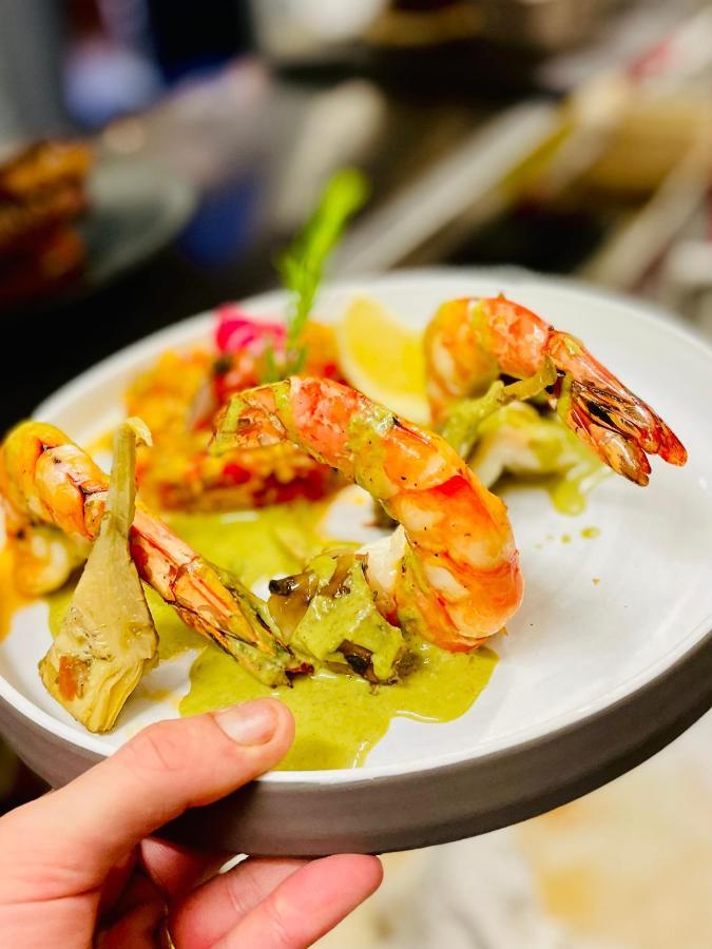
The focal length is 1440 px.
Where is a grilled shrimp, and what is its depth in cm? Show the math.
Position in the image: (414, 490)
Endpoints: (276, 383), (508, 617)
Apparent size = √((508 - 276)² + (617 - 383)²) = 330 px
Actual size ≈ 8.7 cm
Depth = focal length × actual size / apparent size = 1440 × 8.7 / 330 = 38.0 cm
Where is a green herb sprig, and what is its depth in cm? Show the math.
Position in the image: (313, 263)
Endpoints: (269, 381), (349, 168)
Apparent size = √((349 - 269)² + (381 - 168)²) = 228 px
Actual size ≈ 7.9 cm
Depth = focal length × actual size / apparent size = 1440 × 7.9 / 228 = 49.9 cm
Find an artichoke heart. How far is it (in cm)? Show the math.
Position in the image: (107, 612)
Endpoints: (90, 730), (136, 420)
Apparent size = √((136 - 90)² + (730 - 420)²) = 313 px
Actual size ≈ 8.5 cm
Depth = focal length × actual size / apparent size = 1440 × 8.5 / 313 = 39.1 cm
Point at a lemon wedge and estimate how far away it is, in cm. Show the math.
Position in the image: (383, 359)
Endpoints: (350, 304), (425, 424)
Apparent size = √((425 - 350)² + (424 - 304)²) = 142 px
Actual size ≈ 5.2 cm
Depth = focal length × actual size / apparent size = 1440 × 5.2 / 142 = 52.7 cm
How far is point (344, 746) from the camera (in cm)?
38.4
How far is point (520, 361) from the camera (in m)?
0.428
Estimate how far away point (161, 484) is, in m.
0.492
